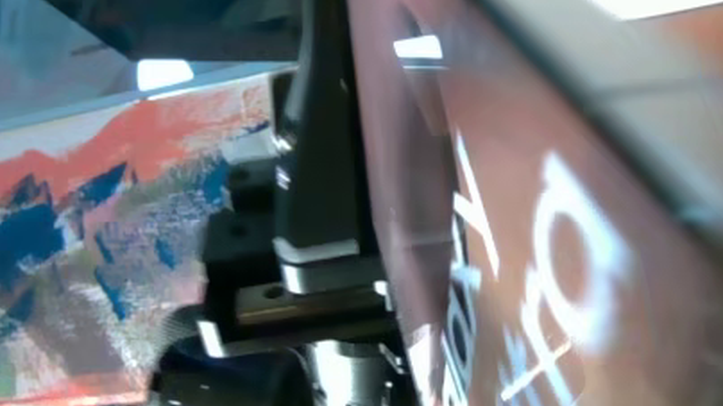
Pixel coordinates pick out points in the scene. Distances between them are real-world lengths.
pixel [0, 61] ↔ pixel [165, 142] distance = 1111 millimeters
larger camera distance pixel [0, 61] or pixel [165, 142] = pixel [0, 61]
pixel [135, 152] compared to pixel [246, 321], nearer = pixel [246, 321]
